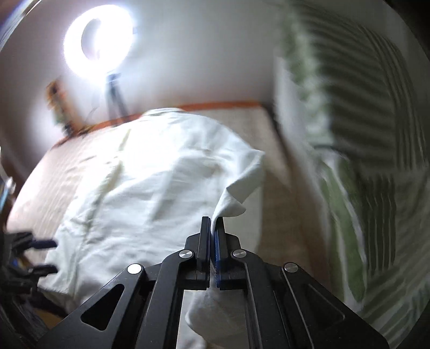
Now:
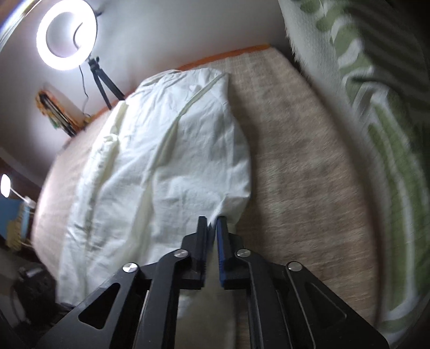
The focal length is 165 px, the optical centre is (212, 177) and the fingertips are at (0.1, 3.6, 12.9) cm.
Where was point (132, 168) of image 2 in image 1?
[138, 185]
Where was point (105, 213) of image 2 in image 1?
[107, 215]
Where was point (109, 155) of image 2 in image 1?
[115, 169]
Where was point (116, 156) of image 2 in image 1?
[120, 171]
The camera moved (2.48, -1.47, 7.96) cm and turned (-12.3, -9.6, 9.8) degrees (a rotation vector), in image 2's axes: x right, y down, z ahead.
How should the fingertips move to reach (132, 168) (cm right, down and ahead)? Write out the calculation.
Match in image 1: (138, 185)
Lens distortion: small
Without the rotation = (138, 185) rotated by (12.3, 9.6, -9.8) degrees = (168, 160)
Disparity in x = 168 - 132 = 36 px
Pixels from centre = 168 - 212 = -44 px
Depth = (focal length * move right - pixels from centre * move ahead) / disparity = (165 * 2.48 - (-44) * 7.96) / 36 = (409.2 - (-350.24)) / 36 = 759.44 / 36 = 21.1 cm
Right of the camera ≈ -11.1 cm
Down from the camera ≈ -1.3 cm
From the fingertips = (right, down, depth) - fingertips = (-11.1, -1.3, 21.1) - (0.1, 3.6, 12.9) = (-11.2, -4.9, 8.2) cm
Between the fingers? no
